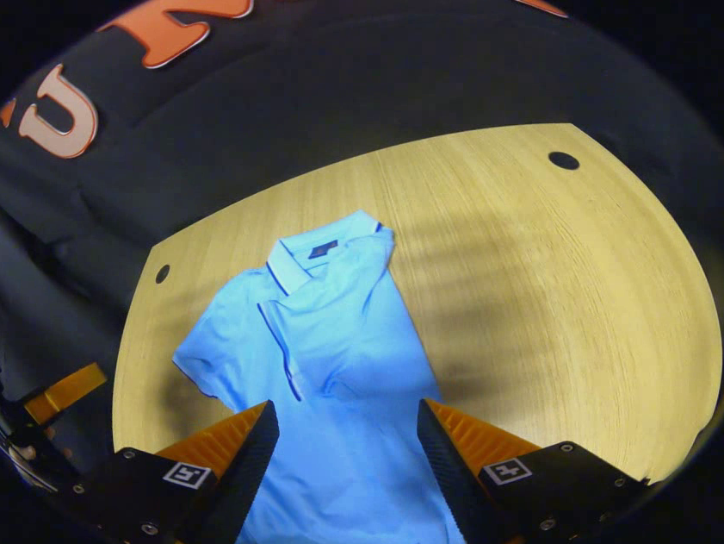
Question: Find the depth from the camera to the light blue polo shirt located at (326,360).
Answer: 27.7 centimeters

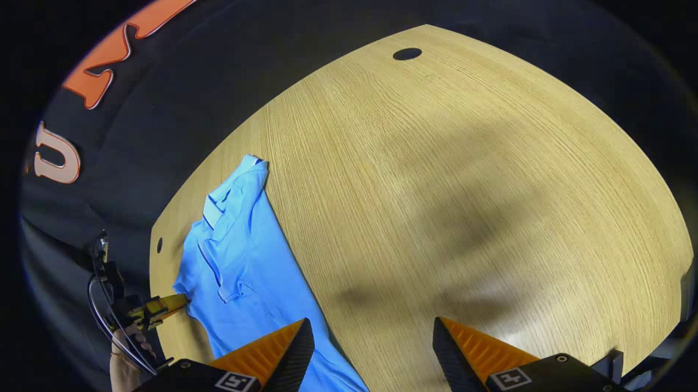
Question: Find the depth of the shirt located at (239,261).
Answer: 29.8 centimeters

